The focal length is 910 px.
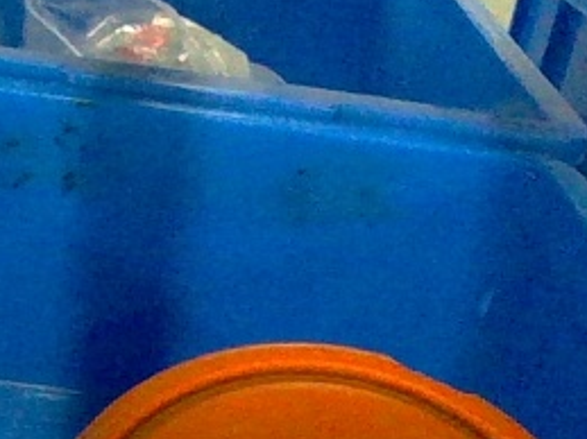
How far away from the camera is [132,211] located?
41.8cm

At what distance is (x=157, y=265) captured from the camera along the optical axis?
431mm

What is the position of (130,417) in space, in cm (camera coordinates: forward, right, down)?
(6.9, -1.3, 1.6)

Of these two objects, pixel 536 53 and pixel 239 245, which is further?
pixel 536 53

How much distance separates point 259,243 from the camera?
0.43m

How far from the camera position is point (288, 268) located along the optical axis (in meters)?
0.44

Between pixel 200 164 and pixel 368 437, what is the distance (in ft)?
1.15

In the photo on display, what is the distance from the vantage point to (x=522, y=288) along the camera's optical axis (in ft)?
1.35

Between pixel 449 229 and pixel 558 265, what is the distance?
0.06 meters

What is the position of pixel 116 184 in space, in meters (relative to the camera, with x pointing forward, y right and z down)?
(0.412, -0.082, -0.016)

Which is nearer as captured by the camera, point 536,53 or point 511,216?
point 511,216

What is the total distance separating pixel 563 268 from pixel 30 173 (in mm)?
232

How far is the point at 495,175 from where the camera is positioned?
1.406 ft

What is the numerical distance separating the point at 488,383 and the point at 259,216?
129 millimetres

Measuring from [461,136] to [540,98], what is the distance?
8.6cm

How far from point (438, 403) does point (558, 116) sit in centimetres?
41.7

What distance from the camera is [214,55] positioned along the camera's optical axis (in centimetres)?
69.4

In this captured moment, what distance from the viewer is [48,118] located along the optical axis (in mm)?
396

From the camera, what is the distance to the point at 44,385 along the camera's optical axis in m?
0.45

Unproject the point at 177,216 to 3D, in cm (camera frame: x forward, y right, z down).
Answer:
(42.2, -5.5, -0.1)

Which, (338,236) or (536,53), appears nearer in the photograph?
(338,236)
